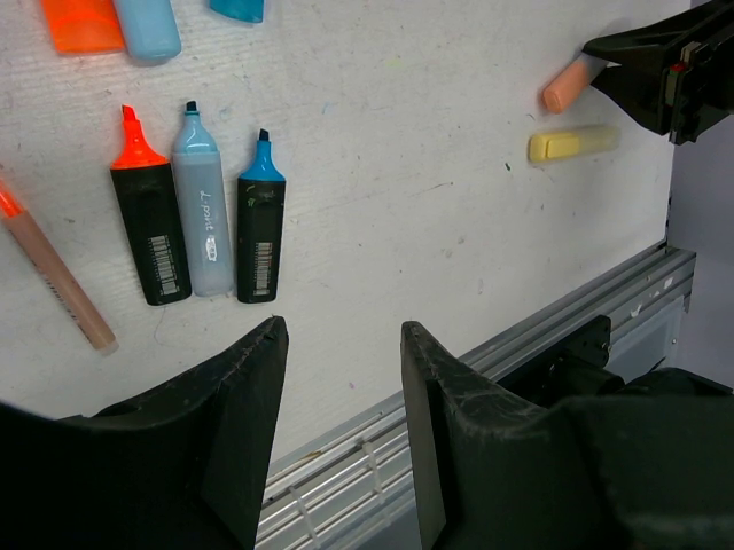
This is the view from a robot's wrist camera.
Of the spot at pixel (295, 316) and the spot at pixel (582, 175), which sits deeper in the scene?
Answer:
the spot at pixel (582, 175)
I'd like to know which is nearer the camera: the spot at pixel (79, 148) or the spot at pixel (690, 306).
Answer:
the spot at pixel (79, 148)
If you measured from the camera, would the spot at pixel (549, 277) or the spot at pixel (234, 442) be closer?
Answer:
the spot at pixel (234, 442)
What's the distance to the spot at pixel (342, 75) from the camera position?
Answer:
approx. 27.2 cm
